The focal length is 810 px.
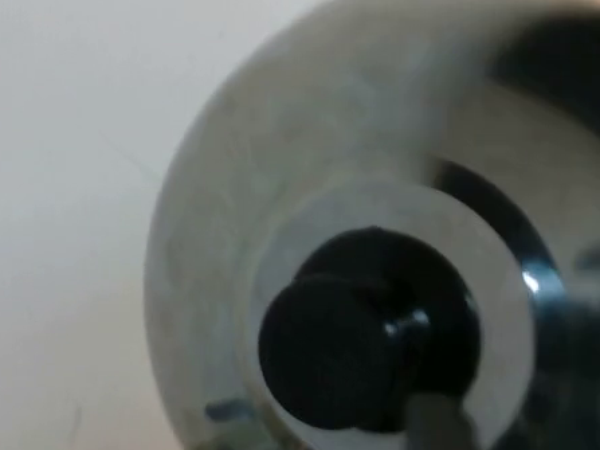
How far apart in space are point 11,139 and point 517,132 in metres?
0.324

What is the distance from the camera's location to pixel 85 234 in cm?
47.7

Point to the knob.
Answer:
[356, 344]

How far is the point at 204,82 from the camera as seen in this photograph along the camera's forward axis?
1.582 ft

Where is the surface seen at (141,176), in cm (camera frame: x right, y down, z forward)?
(-9.5, -2.9, 48.5)

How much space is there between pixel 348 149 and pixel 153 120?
0.314 meters

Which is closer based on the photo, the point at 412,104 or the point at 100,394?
the point at 412,104

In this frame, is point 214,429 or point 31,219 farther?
point 31,219

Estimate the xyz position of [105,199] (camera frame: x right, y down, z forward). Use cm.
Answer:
(-11.5, -1.5, 47.5)

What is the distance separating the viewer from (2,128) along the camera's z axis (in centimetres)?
41.2

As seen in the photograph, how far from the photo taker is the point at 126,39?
43.2 cm

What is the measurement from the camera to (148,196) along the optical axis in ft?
1.623

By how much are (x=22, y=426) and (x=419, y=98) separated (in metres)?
0.422

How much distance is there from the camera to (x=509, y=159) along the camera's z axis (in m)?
0.159

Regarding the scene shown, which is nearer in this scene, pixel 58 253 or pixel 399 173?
pixel 399 173

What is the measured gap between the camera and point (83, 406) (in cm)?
53.5

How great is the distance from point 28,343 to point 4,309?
0.104ft

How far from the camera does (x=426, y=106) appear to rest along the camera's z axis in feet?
0.552
